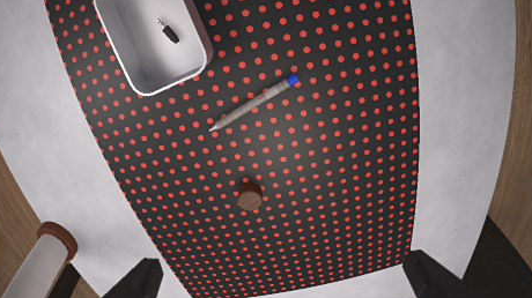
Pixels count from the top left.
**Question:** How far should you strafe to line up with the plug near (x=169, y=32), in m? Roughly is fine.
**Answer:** left 0.11 metres

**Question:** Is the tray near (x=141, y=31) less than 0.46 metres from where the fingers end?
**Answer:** yes

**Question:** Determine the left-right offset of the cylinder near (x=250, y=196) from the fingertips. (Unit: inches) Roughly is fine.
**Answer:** left 1 inch

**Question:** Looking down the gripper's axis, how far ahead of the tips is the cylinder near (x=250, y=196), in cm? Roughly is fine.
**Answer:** 23 centimetres

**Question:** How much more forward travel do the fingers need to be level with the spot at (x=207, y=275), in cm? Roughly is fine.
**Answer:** 26 centimetres

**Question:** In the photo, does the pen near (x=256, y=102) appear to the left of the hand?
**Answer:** yes

